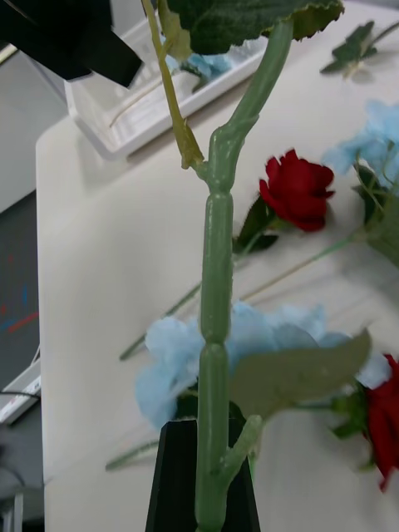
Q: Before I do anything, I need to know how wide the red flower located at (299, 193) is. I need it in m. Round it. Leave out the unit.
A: 0.07
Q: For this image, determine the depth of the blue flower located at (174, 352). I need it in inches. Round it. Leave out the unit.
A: 9
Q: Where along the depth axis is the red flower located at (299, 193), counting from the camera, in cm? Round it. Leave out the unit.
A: 33
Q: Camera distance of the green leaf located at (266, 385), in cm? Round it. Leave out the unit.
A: 18
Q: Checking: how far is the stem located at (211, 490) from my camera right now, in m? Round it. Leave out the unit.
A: 0.08
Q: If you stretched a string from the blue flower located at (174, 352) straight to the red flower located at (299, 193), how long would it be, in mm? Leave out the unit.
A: 209
